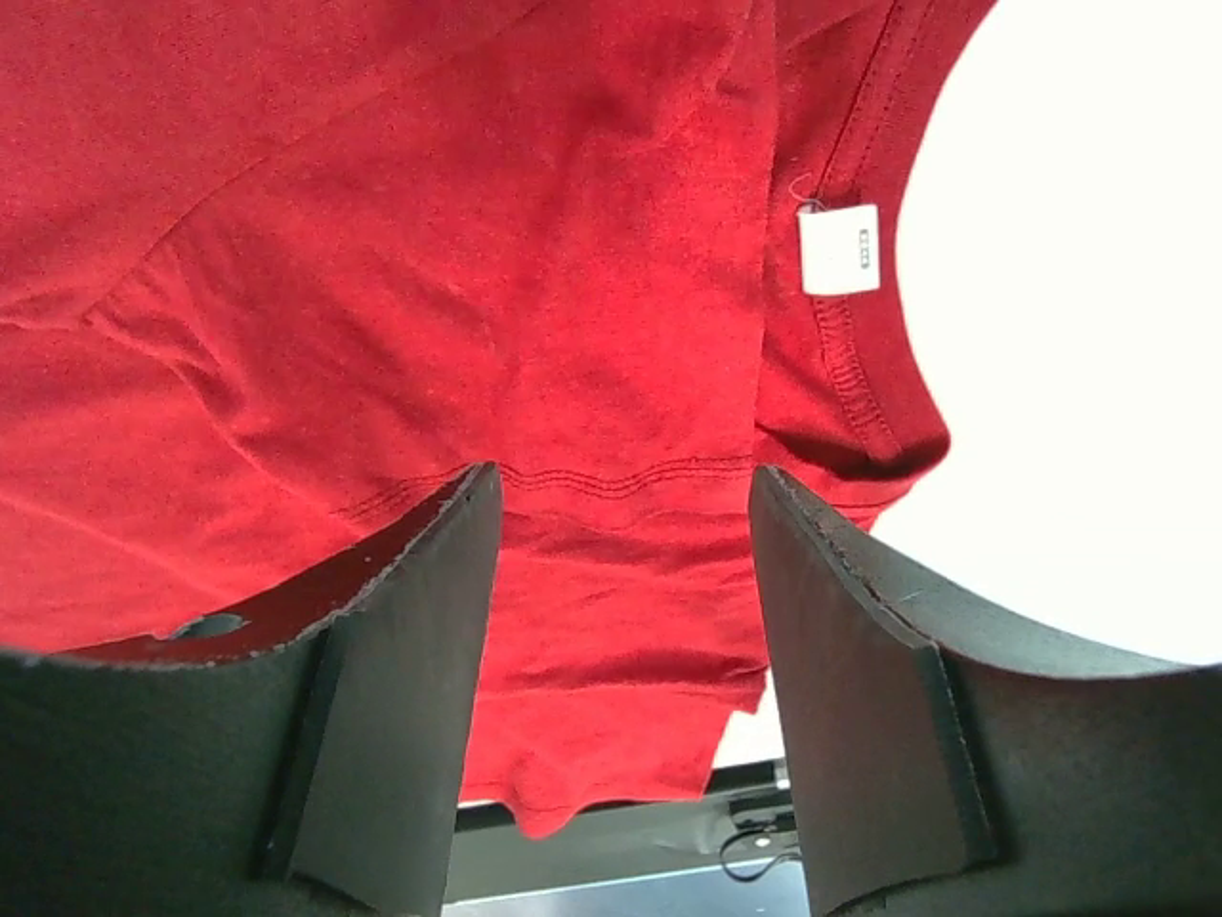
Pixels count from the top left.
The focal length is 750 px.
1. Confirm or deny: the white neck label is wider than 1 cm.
Yes.
